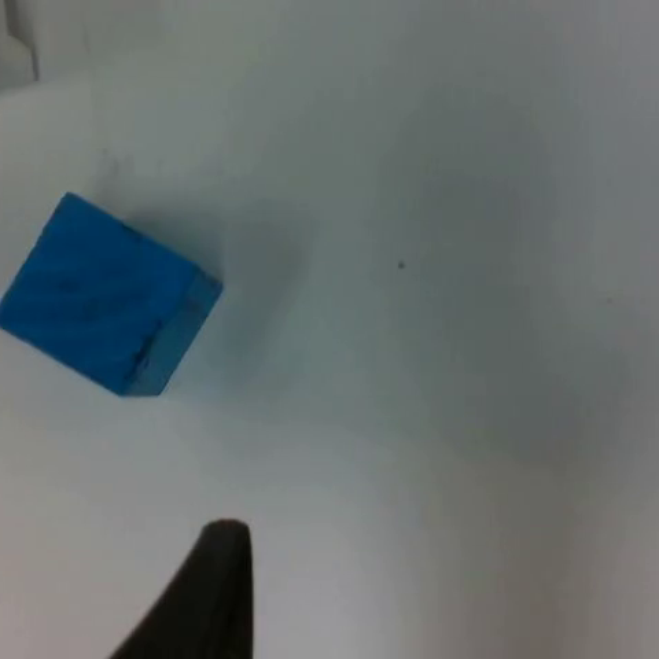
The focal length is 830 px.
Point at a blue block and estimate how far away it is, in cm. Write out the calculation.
Position in the image: (103, 313)
Opposite edges: (27, 255), (188, 347)
Size in the image = sqrt((188 - 27)^2 + (347 - 255)^2) = 185 px
Physical size: about 6.4 cm
Distance = focal length * physical size / size in the image = 830 * 6.4 / 185 = 28.7 cm
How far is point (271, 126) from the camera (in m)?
0.312
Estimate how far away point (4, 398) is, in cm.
31.3
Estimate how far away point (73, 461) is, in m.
0.309
